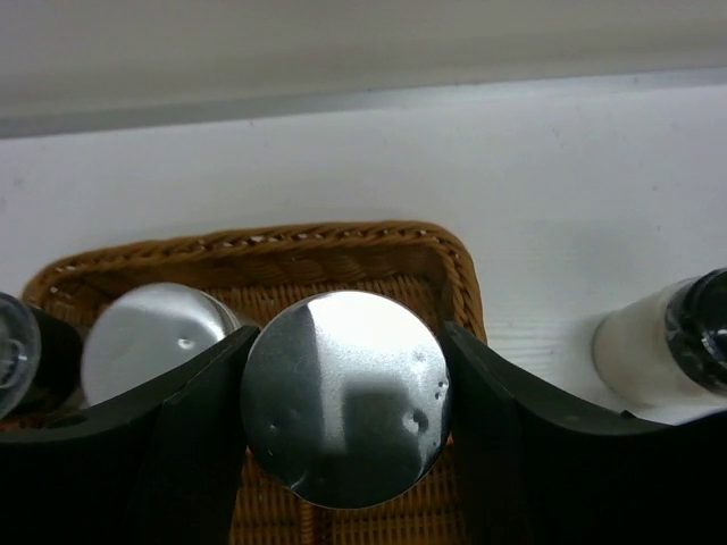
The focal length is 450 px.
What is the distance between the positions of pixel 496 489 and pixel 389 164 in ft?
0.99

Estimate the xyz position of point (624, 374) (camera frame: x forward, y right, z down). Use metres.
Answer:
(0.266, 0.156, 0.059)

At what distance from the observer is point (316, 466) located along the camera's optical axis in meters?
0.10

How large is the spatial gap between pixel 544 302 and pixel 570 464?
27.8 cm

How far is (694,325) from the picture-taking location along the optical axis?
7.84 inches

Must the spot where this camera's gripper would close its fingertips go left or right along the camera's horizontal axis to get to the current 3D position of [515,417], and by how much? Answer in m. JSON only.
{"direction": "right", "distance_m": 0.031}

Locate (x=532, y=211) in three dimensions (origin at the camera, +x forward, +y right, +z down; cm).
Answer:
(33.5, 12.5, -4.9)

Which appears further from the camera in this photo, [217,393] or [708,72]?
[708,72]

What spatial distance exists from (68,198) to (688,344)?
45.1 centimetres

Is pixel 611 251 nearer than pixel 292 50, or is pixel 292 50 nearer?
pixel 611 251

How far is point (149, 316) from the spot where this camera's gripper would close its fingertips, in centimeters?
8.1

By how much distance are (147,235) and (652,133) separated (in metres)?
0.41

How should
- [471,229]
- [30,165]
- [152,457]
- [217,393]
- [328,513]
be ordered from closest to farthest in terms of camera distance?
[152,457], [217,393], [328,513], [471,229], [30,165]

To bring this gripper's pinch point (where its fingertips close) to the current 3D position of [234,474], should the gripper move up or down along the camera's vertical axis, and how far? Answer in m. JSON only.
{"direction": "down", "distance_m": 0.032}

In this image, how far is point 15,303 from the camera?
0.20 meters

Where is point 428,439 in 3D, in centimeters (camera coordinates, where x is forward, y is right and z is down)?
(10.4, 1.5, 3.8)

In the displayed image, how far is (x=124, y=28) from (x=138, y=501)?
1.210 ft

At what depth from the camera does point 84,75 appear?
14.96 inches

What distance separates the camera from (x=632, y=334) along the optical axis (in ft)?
0.83

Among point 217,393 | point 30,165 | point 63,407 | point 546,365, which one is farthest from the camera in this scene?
point 30,165

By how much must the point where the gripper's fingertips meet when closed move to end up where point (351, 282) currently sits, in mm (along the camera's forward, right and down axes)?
(172, -5, -15)

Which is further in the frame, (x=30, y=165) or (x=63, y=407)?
(x=30, y=165)

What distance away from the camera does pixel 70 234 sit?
1.210 ft

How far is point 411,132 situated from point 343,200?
0.08m

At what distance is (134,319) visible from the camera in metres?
0.17

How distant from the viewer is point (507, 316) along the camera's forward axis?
314mm

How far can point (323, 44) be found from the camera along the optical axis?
34.2 cm
